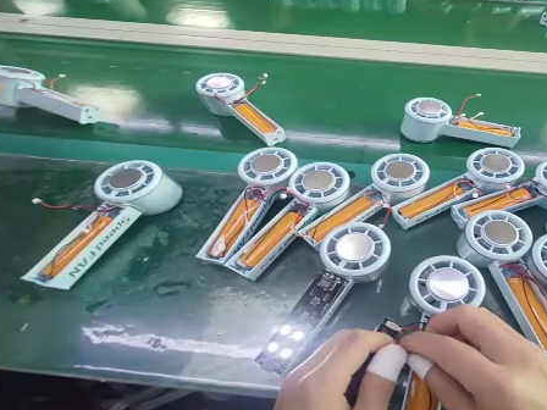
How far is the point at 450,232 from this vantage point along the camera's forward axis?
0.392 m

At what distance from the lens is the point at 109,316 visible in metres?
0.418

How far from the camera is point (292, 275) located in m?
0.401

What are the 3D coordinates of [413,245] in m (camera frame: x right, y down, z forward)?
(0.147, 0.060, 0.406)

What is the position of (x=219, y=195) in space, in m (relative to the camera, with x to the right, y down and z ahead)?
(-0.055, -0.016, 0.479)

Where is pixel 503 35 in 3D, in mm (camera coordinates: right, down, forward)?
(791, -786, 1105)

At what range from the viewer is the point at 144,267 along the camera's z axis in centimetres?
44.0

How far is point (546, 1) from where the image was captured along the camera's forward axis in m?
0.630

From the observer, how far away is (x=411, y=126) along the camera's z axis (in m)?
0.453

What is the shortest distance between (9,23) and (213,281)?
0.838 metres

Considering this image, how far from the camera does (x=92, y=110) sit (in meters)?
0.599

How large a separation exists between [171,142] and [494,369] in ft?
1.735

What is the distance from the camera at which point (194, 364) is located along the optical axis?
1.226 feet

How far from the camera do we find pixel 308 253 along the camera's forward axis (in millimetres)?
406
